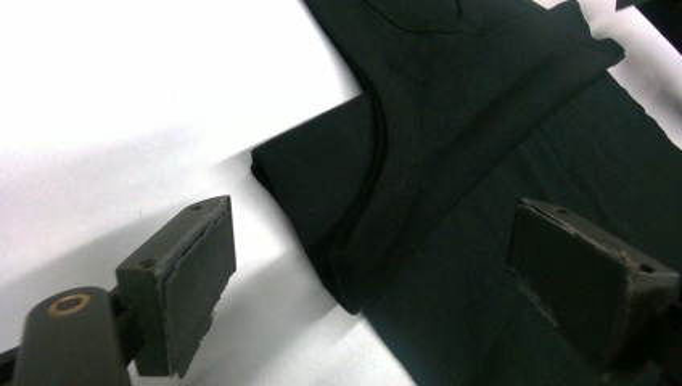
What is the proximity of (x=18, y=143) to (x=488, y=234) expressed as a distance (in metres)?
0.196

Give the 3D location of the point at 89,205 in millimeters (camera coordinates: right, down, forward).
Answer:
(-83, 4, 114)

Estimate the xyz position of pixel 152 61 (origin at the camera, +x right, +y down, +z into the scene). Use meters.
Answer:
(-0.079, -0.055, 0.144)

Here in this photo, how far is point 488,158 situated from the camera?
0.201 metres

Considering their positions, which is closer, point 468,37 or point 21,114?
point 21,114

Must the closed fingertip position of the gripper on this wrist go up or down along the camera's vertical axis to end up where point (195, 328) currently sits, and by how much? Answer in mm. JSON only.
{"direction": "down", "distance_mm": 22}

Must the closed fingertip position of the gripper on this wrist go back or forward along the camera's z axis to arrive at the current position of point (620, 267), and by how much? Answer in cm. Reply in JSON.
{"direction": "back", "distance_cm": 5.0}

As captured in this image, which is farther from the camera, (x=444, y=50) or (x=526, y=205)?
(x=444, y=50)

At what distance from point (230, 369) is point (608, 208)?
0.845 feet

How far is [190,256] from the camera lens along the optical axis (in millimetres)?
71

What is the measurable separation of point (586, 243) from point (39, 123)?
16.4 cm

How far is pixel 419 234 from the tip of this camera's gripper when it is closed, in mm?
55

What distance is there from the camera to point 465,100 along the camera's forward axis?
21.3cm

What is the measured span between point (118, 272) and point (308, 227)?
0.083 metres

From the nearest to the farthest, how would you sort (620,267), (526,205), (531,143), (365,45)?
(620,267), (526,205), (365,45), (531,143)

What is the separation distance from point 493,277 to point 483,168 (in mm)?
62

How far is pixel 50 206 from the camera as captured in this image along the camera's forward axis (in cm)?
11.0

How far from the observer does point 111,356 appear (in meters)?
0.047

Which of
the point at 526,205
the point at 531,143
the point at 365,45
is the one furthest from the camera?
the point at 531,143

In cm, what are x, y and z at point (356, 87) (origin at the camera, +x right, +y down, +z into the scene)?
(0.8, -5.6, 18.6)

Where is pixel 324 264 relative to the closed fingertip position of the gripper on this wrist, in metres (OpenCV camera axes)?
(-0.016, 0.020, 0.023)

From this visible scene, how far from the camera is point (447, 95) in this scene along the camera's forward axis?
0.208 meters

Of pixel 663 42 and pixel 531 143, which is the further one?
pixel 663 42

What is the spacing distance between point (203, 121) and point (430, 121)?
117mm

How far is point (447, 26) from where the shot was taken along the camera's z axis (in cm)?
24.4

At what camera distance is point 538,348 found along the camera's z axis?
6.32 inches

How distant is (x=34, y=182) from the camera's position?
11.1cm
